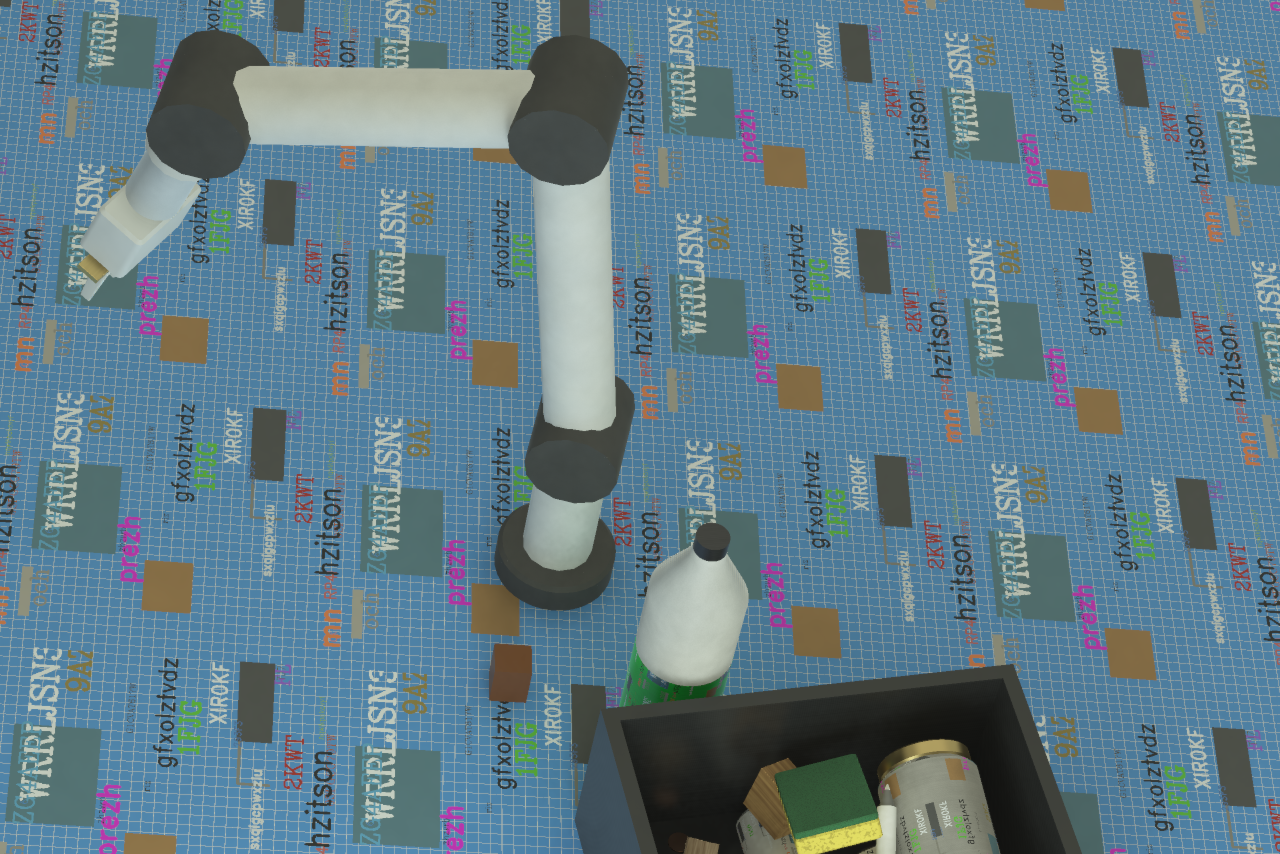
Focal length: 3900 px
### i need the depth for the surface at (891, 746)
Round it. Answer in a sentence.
The camera is separated from the surface at (891, 746) by 11 ft.

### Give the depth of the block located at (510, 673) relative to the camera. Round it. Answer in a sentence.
The camera sees the block located at (510, 673) at a depth of 12 ft.

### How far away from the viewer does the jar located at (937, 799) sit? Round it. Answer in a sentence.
The jar located at (937, 799) has a depth from the camera of 11 ft.

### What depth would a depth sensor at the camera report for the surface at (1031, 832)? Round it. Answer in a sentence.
The camera sees the surface at (1031, 832) at a depth of 11 ft.

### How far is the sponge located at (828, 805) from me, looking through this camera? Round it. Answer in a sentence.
The range from the camera to the sponge located at (828, 805) is 11 ft.

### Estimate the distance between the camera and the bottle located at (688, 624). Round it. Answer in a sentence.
From the viewpoint of this photo, the bottle located at (688, 624) is 11 ft away.

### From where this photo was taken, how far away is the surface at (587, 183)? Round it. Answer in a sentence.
Seen from the camera, the surface at (587, 183) lies at a depth of 11 ft.

